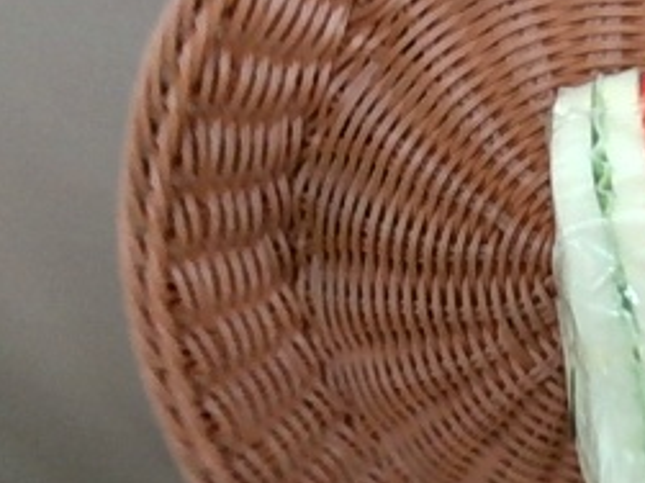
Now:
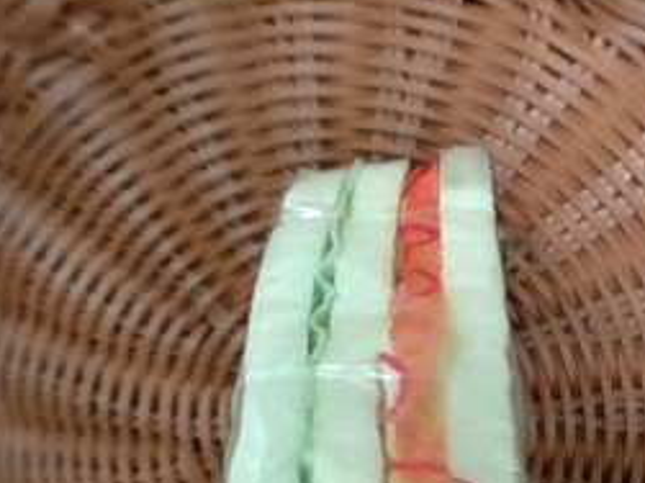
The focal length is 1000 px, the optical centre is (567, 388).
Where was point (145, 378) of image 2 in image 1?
[462, 283]
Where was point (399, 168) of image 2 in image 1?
[633, 73]
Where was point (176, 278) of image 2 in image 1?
[468, 202]
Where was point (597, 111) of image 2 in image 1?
out of view
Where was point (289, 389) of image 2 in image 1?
[596, 233]
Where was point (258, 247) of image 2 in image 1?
[520, 166]
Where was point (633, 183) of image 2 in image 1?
out of view
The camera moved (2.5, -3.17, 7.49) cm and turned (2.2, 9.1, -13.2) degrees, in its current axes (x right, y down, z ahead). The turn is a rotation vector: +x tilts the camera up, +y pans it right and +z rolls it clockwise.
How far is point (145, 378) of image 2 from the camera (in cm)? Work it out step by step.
Same point in image 1: (462, 283)
Lens distortion: small
Corrected for the turn = (462, 283) rotated by (-2.2, -9.1, 13.2) degrees = (323, 279)
Shift in x = 323 - 145 = 178 px
Pixels from centre = 323 - 567 = -244 px
Depth = (focal length · move right - pixels from centre · move ahead) / shift = (1000 · 2.5 - (-244) · 7.49) / 178 = (2500 - (-1827.56)) / 178 = 4327.56 / 178 = 24.3 cm
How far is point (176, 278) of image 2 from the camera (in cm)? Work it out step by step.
Same point in image 1: (468, 202)
Lens distortion: small
Corrected for the turn = (468, 202) rotated by (-2.2, -9.1, 13.2) degrees = (349, 201)
Shift in x = 349 - 176 = 173 px
Pixels from centre = 349 - 567 = -218 px
Depth = (focal length · move right - pixels from centre · move ahead) / shift = (1000 · 2.5 - (-218) · 7.49) / 173 = (2500 - (-1632.82)) / 173 = 4132.82 / 173 = 23.9 cm
